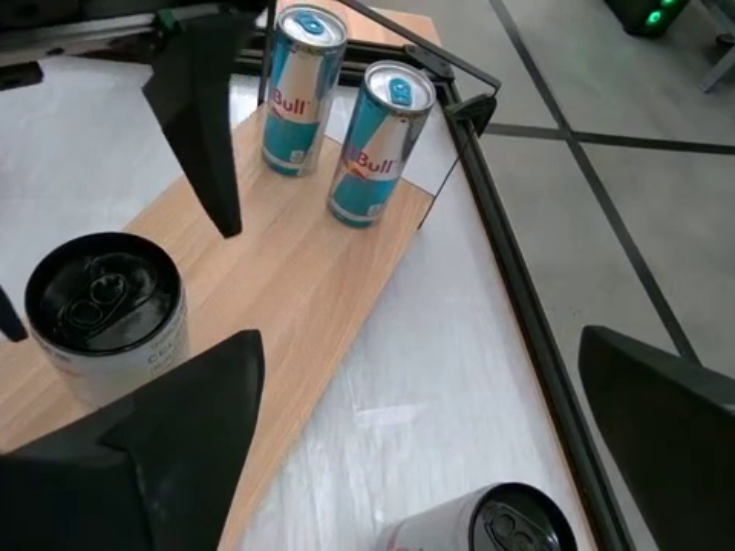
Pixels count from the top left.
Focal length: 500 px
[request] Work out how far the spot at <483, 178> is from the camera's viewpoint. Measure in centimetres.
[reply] 58.1
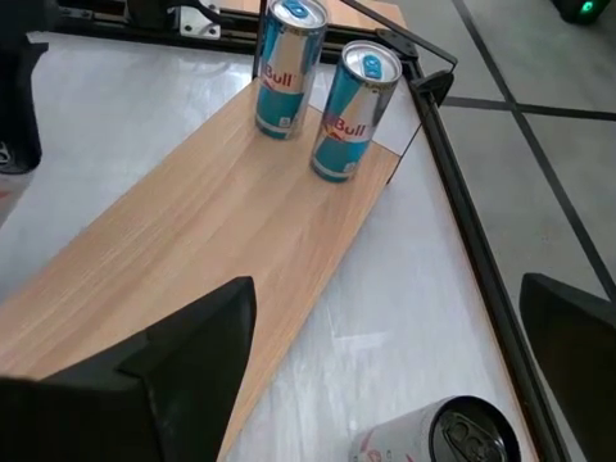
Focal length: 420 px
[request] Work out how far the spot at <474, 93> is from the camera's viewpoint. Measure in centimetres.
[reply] 215.2
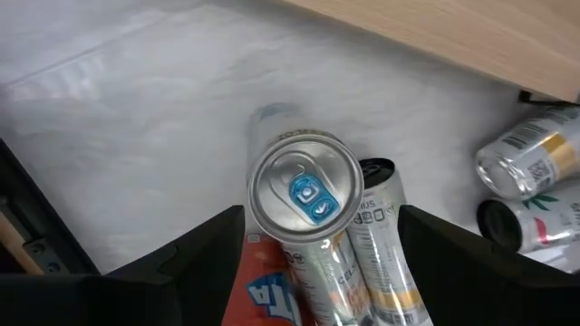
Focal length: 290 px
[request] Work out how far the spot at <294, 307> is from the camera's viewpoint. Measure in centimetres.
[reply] 20.4
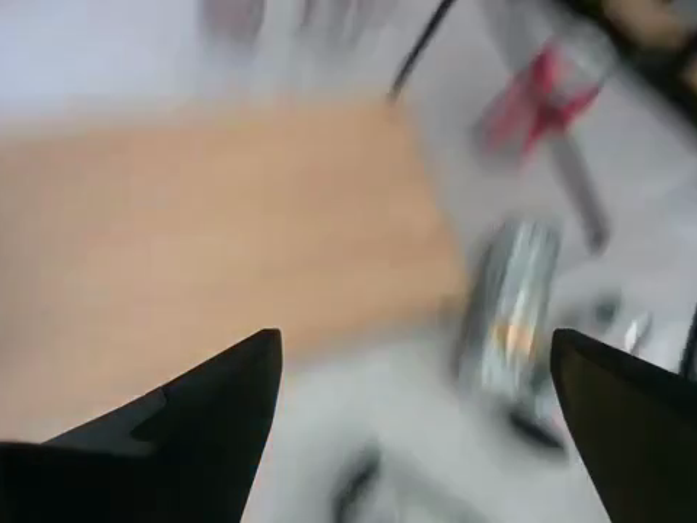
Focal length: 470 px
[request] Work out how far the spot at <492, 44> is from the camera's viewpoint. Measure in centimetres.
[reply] 53.7
